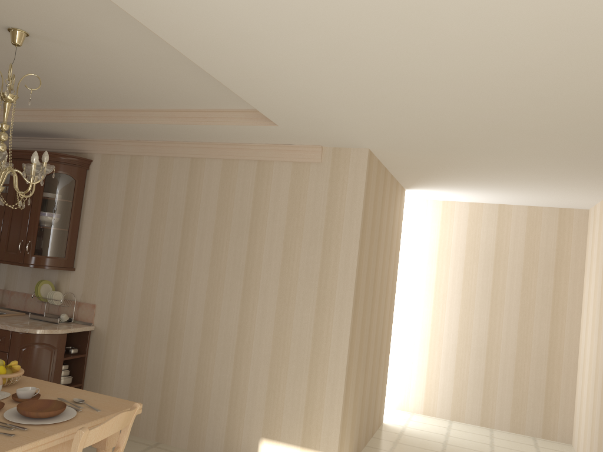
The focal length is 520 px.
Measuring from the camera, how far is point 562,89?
7.77 feet

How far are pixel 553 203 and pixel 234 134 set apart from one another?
3554 mm

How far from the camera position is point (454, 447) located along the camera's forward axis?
4972mm

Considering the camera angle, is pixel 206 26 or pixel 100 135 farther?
pixel 100 135

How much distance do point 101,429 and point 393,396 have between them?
14.9 feet

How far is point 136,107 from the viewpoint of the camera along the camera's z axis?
3.88 m

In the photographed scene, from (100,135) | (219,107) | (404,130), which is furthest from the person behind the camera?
(100,135)

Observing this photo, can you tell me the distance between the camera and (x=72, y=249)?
15.4 feet

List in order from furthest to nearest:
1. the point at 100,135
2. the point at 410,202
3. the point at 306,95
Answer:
the point at 410,202
the point at 100,135
the point at 306,95

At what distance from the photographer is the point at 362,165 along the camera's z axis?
3.93m

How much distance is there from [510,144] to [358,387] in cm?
223

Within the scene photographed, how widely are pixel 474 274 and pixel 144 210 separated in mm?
3701

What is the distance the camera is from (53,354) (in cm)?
422

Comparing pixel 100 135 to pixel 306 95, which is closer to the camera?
pixel 306 95

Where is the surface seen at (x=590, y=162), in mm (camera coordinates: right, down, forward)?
(2003, -442, 3614)

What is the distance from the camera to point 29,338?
4.12m

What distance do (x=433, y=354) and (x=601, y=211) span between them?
2355 mm

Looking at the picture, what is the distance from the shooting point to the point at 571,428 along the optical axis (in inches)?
216

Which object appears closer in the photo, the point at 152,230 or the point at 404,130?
the point at 404,130

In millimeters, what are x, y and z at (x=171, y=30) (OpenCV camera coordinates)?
(-546, -821, 2197)

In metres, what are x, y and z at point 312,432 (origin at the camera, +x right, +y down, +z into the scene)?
(0.08, 1.52, 3.85)

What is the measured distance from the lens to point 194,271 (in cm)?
432

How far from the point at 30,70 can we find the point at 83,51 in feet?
2.25
